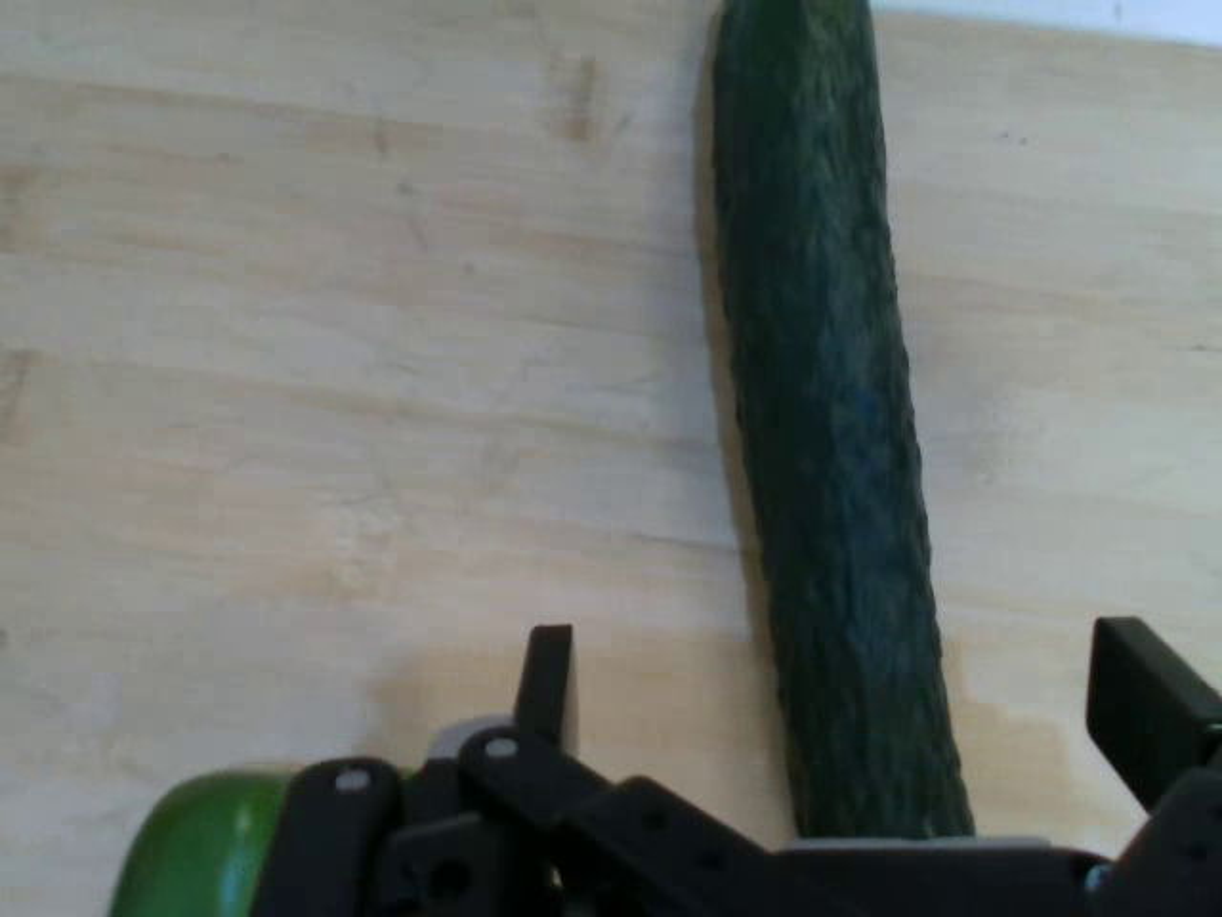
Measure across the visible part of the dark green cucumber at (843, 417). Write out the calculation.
True size ≈ 3.7 cm
Opposite edges: (741, 430), (911, 409)
Size in the image = √((911 − 741)² + (430 − 409)²) = 171 px
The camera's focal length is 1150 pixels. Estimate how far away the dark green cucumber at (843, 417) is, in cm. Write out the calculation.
Depth = focal length × true size ÷ size in the image = 1150 × 3.7 ÷ 171 = 24.9 cm
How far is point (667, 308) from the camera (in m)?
0.287
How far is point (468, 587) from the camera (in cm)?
27.5
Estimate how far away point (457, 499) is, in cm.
28.0
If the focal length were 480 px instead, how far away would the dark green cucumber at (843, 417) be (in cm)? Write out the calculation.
Depth = focal length × true size ÷ size in the image = 480 × 3.7 ÷ 171 = 10.4 cm
